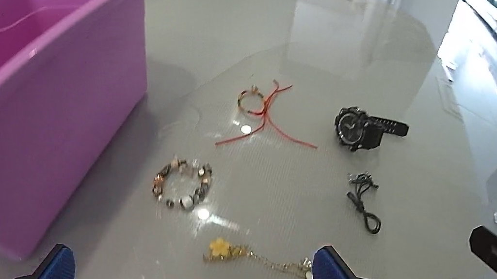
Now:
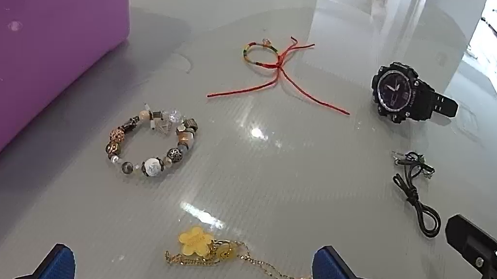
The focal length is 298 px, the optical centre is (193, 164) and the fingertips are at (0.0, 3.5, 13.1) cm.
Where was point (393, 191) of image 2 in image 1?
[348, 203]
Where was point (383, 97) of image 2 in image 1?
[343, 133]
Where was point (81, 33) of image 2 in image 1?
[118, 101]
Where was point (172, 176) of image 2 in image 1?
[200, 205]
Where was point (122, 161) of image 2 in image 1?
[165, 199]
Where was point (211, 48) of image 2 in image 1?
[213, 97]
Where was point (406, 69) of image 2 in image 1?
[359, 113]
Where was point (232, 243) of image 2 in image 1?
[242, 246]
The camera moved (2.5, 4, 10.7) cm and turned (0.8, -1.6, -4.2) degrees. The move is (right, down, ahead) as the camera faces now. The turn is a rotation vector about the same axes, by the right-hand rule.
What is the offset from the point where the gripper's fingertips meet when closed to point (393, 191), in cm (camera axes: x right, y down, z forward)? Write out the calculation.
Same point in image 1: (348, 203)
Lens distortion: too large to triangulate
Depth by eye ≈ 18.8 cm
Right of the camera ≈ 15.1 cm
Down from the camera ≈ 2.1 cm
From the fingertips = (right, down, depth) - fingertips = (15.1, 2.1, 18.8) - (0.0, 3.5, 13.1) = (15.1, -1.4, 5.7) cm
Between the fingers? no
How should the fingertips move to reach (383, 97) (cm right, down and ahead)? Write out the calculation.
Same point in image 1: (343, 133)
Lens distortion: too large to triangulate
Depth by eye ≈ 22.7 cm
Right of the camera ≈ 17.3 cm
Down from the camera ≈ -6.1 cm
From the fingertips = (right, down, depth) - fingertips = (17.3, -6.1, 22.7) - (0.0, 3.5, 13.1) = (17.3, -9.6, 9.6) cm
Between the fingers? no
